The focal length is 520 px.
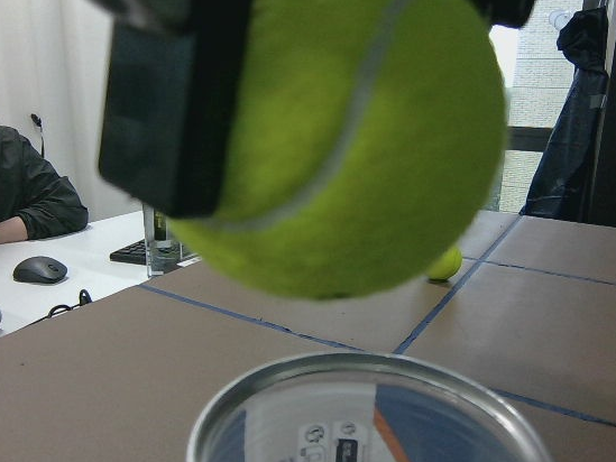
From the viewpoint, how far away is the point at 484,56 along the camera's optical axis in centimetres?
10.7

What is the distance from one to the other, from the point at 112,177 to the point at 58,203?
1.424 metres

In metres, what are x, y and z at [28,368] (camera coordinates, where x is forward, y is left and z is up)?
(0.541, 0.283, -0.139)

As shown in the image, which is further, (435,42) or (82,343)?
(82,343)

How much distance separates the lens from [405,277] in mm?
119

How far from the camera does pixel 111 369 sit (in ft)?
1.770

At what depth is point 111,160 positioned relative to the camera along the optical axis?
113 millimetres

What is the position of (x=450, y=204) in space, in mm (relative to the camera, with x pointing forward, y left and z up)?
(110, -30, 6)

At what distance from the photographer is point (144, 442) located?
0.430m

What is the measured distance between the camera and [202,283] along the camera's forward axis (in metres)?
0.773

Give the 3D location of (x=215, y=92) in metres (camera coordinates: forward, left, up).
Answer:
(0.094, 0.016, 0.025)

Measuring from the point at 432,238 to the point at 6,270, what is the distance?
47.25 inches

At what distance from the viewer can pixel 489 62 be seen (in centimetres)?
10.8

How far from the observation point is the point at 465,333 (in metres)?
0.623

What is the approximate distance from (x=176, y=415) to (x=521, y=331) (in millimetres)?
412

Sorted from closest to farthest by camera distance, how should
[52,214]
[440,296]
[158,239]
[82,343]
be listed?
[82,343]
[440,296]
[158,239]
[52,214]

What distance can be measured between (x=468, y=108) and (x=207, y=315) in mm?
599

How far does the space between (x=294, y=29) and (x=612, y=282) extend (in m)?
0.855

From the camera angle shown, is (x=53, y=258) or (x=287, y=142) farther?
(x=53, y=258)

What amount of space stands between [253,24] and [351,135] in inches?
1.06

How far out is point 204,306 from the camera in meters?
0.694

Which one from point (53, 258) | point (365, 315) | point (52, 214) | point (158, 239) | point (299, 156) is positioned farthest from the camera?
point (52, 214)

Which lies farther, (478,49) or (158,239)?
(158,239)
